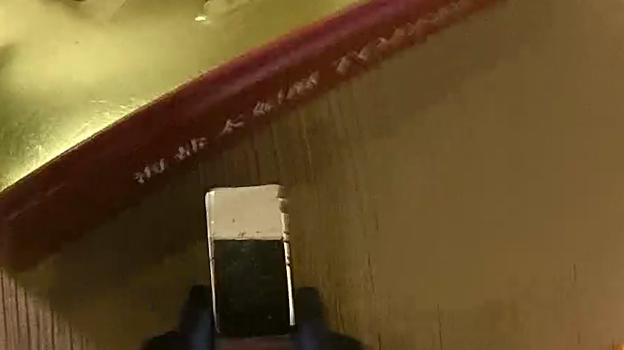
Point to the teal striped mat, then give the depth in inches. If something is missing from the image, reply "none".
none

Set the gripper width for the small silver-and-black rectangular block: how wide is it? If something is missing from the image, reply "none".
0.8in

